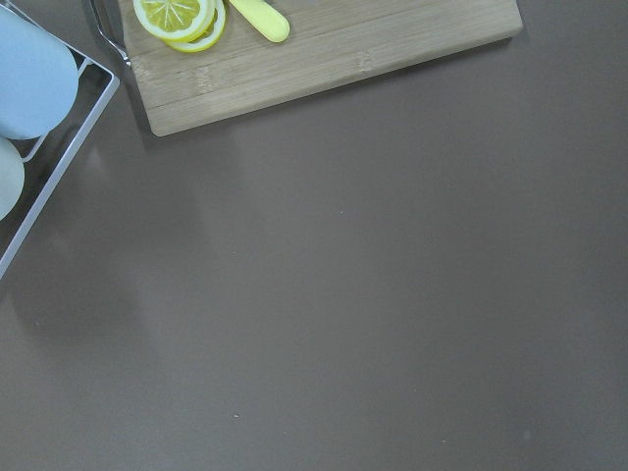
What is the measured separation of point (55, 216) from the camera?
38.7 cm

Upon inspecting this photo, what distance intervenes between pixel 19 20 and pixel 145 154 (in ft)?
0.445

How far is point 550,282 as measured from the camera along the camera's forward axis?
0.416 m

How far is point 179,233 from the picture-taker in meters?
0.394

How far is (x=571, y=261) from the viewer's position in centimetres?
41.7

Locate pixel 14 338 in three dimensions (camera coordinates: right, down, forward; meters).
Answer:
(-0.256, 0.085, 0.387)

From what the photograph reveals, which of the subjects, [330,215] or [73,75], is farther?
[330,215]

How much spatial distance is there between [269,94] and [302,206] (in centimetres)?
9.8

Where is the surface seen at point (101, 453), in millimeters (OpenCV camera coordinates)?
(-185, 187, 394)

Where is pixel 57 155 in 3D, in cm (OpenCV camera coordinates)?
(-21.5, -6.9, 38.1)

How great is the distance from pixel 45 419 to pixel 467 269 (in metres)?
0.391

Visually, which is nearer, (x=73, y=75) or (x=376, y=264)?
(x=73, y=75)

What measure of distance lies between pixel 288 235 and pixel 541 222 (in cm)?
22.9

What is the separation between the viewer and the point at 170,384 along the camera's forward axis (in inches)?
15.61

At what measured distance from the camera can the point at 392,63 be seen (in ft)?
1.266

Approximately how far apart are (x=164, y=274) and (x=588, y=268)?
1.251 feet

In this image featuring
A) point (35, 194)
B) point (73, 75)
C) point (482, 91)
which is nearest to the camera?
point (73, 75)

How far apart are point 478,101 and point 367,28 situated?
0.118 metres

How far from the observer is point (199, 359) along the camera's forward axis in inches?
15.66

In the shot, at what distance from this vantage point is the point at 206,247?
39.6 centimetres

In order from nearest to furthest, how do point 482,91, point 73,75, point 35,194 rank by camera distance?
1. point 73,75
2. point 35,194
3. point 482,91

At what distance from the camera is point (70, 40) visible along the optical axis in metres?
0.383
